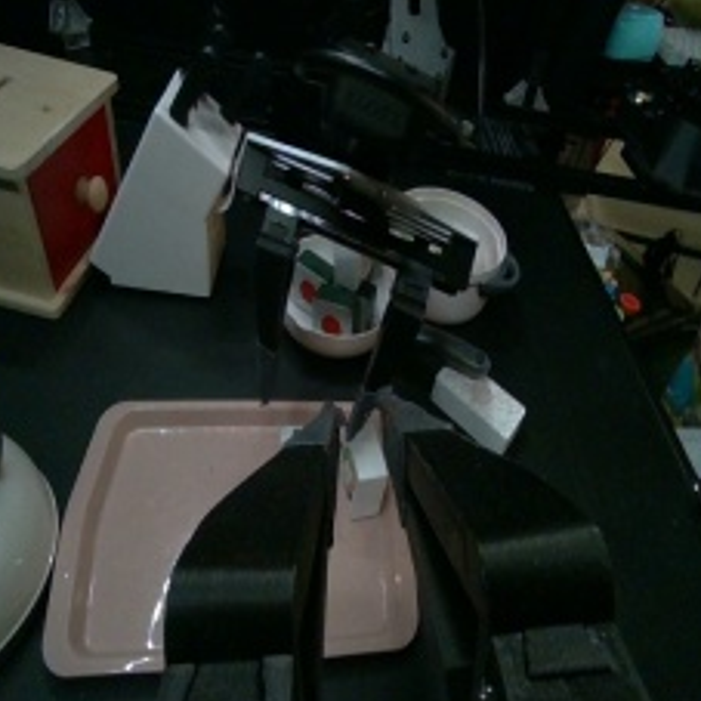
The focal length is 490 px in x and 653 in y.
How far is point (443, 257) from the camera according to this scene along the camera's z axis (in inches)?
11.07

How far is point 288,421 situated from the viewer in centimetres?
40.0

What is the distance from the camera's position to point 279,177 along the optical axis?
0.277 m

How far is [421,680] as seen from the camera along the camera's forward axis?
302mm

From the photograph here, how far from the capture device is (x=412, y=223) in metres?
0.278

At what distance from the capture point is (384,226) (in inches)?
11.07
